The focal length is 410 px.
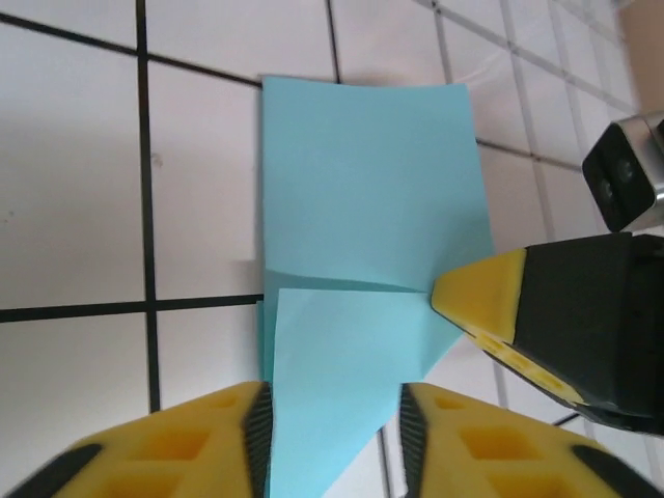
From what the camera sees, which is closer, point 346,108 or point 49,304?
point 49,304

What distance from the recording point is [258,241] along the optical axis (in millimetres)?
177

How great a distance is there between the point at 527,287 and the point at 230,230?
0.116 metres

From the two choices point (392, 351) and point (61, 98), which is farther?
point (392, 351)

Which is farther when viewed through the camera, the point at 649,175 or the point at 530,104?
the point at 530,104

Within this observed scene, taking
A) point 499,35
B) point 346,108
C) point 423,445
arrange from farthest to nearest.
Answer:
point 499,35, point 346,108, point 423,445

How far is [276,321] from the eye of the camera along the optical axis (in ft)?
0.559

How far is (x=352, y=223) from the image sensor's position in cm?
19.7

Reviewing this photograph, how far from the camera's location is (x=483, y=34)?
1.080 feet

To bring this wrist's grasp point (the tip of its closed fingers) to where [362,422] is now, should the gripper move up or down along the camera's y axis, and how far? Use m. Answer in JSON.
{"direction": "down", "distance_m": 0.038}

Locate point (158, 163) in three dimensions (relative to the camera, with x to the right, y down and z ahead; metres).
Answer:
(-0.067, -0.034, 0.158)

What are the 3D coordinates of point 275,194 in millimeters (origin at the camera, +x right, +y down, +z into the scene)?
(-25, -26, 186)

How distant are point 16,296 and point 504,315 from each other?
0.159 m

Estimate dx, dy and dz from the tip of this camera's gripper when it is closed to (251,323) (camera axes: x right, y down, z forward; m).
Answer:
(-0.033, -0.005, 0.074)

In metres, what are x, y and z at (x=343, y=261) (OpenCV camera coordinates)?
(0.006, 0.005, 0.191)

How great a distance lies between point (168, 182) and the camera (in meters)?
0.159

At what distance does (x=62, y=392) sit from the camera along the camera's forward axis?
0.127m

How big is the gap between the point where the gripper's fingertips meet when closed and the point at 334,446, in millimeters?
89

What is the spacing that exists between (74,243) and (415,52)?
0.766 feet

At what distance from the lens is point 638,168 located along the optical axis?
0.550ft

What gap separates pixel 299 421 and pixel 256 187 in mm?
100

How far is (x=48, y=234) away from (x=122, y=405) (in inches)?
2.41

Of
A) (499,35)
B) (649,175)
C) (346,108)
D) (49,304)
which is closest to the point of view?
(49,304)

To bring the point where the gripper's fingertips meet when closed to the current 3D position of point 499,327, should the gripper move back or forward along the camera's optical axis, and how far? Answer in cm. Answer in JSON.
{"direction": "forward", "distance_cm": 4.8}

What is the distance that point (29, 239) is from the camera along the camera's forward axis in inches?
5.11

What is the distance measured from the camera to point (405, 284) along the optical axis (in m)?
0.187

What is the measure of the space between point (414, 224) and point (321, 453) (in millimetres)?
110
